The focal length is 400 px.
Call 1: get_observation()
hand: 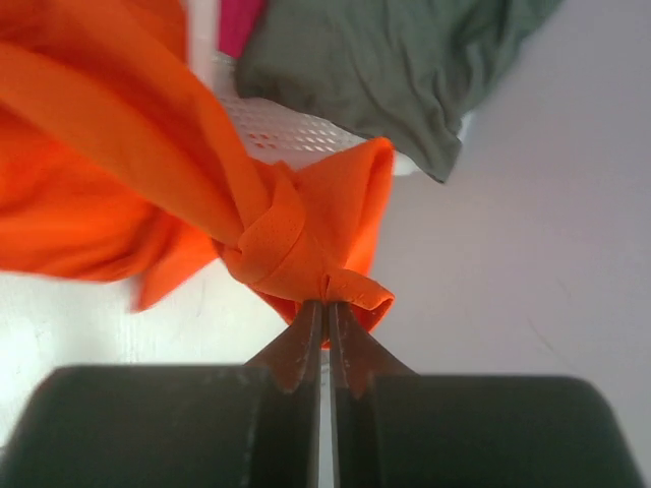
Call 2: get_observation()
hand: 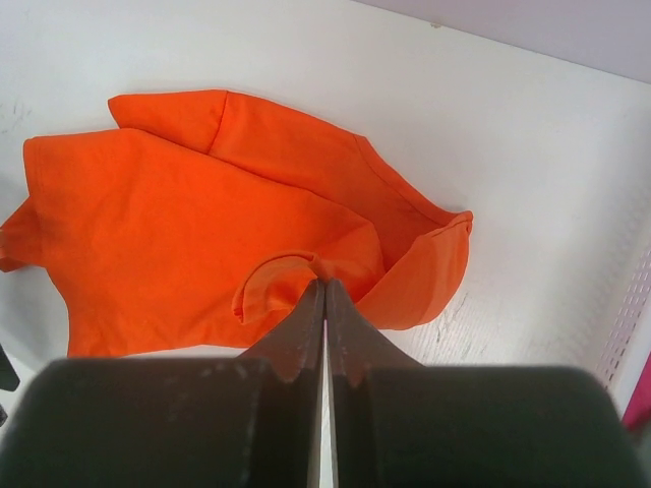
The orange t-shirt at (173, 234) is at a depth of 426 millimetres.
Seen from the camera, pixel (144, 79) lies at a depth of 441 millimetres.
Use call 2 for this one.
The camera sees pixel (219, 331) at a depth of 419 millimetres.
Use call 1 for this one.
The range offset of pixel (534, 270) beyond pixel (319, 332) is 247 millimetres.
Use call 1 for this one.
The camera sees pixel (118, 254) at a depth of 321 millimetres.
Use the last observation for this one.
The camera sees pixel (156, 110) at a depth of 425 millimetres.
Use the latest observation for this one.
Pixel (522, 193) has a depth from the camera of 377 millimetres.
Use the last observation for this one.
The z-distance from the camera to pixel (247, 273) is 413 millimetres.
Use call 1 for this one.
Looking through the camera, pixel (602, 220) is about 301 millimetres away.
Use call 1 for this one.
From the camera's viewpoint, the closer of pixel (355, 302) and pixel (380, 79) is pixel (355, 302).
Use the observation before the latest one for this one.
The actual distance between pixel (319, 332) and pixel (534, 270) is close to 308 millimetres.
